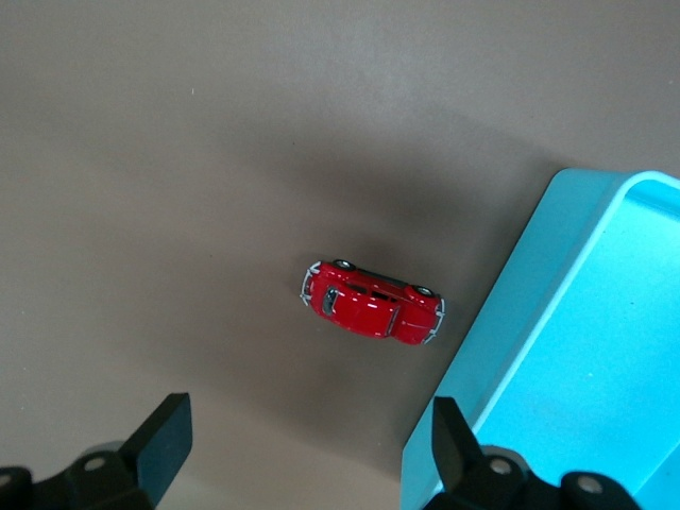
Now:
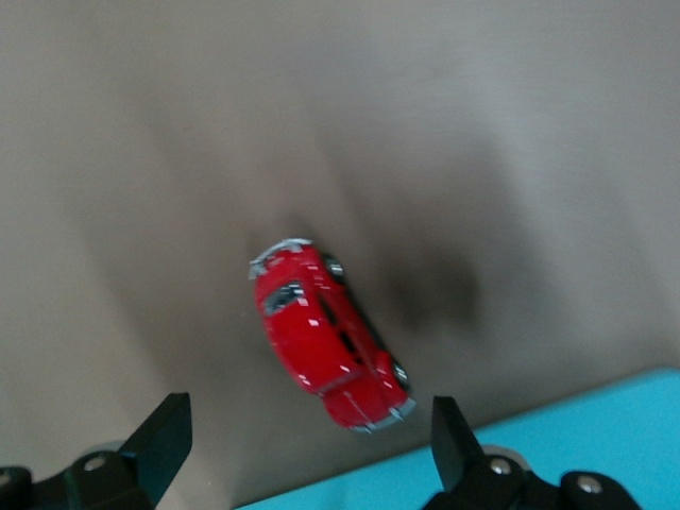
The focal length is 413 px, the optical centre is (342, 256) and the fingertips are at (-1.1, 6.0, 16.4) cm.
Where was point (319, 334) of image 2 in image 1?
[363, 303]
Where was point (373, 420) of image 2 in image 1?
[430, 326]
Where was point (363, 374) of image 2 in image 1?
[402, 305]
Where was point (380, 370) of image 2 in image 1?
[411, 297]
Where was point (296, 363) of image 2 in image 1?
[366, 329]
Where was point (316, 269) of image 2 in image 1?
[333, 273]
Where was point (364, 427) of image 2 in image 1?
[430, 335]
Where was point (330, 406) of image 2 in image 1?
[401, 336]
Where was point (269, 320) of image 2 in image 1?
[333, 318]
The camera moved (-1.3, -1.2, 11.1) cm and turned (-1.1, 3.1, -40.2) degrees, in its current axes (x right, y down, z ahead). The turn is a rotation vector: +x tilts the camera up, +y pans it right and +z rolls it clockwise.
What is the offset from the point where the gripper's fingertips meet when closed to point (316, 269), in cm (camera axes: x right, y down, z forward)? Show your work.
Match in image 1: (333, 273)
Lens distortion: small
Without the rotation = (333, 273) rotated by (1.1, -3.1, 40.2) degrees = (306, 248)
Shift in y = 248 - 269 = -21 px
Pixels from centre = 248 - 256 = -8 px
Depth = (focal length * move down - pixels from centre * move ahead) / shift = (413 * (-1.2) - (-8) * 11.1) / (-21) = (-495.6 - (-88.8)) / (-21) = -406.8 / (-21) = 19.4 cm
Right of the camera = (x - centre x) * depth / focal length = (316 - 342) * 19.4 / 413 = -1.2 cm
Down from the camera = (y - centre y) * depth / focal length = (269 - 256) * 19.4 / 413 = 0.6 cm
Offset = (right, down, depth) - fingertips = (-1.2, 0.6, 19.4) - (-1.1, 6.0, 16.4) = (-0.1, -5.4, 3.0) cm
Would closing now pinch that exact spot? no
